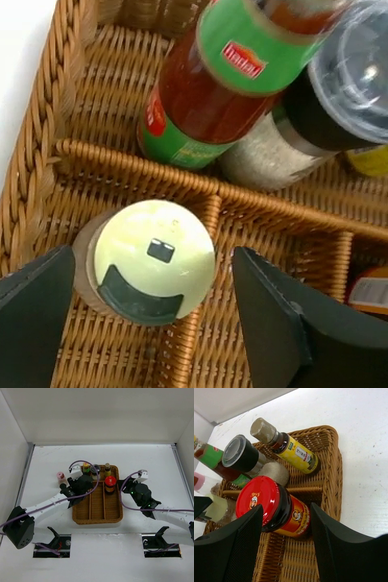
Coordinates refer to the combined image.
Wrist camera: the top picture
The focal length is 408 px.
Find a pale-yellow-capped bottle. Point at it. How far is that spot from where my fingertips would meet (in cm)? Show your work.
Where the fingertips would meet: at (151, 256), depth ≈ 14.9 cm
Pale-yellow-capped bottle: at (154, 261), depth ≈ 15.1 cm
Ahead = object depth - fingertip depth = 15.1 - 14.9 = 0.2 cm
Right of the fingertips ≈ 0.1 cm
Down from the fingertips ≈ 0.2 cm
Total distance = sqrt(ahead^2 + right^2 + down^2) = sqrt(0.2^2 + 0.1^2 + 0.2^2) = 0.3 cm
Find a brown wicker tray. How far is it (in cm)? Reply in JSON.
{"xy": [48, 154], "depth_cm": 20.7}
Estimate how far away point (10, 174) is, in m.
0.197
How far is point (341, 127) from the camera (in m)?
0.156
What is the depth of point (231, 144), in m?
0.197
